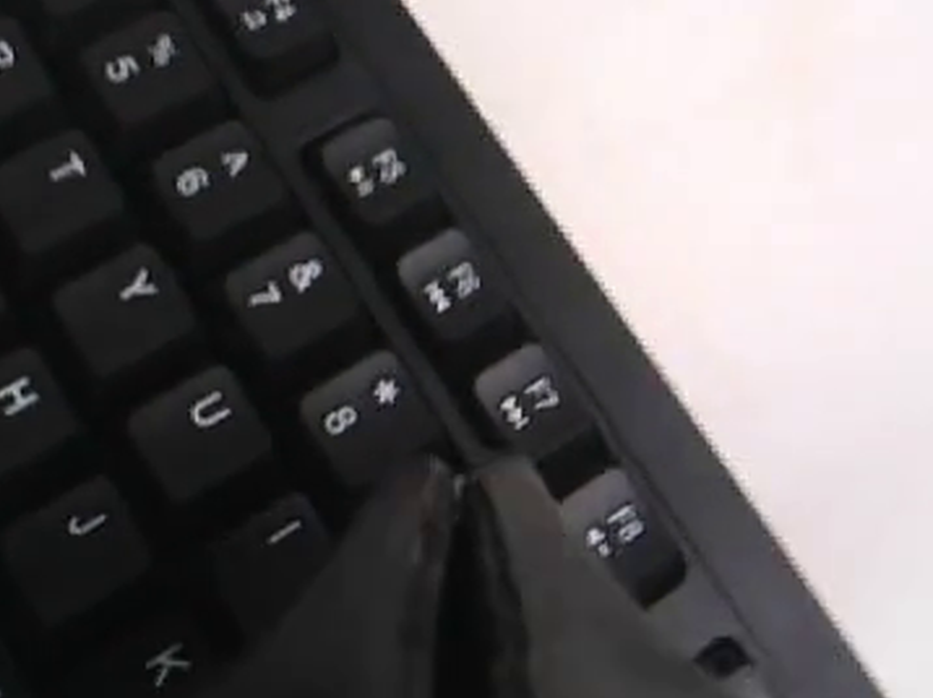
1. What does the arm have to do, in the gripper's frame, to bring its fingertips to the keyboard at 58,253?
5.0 cm to the left, 1.5 cm up, 5.6 cm forward.
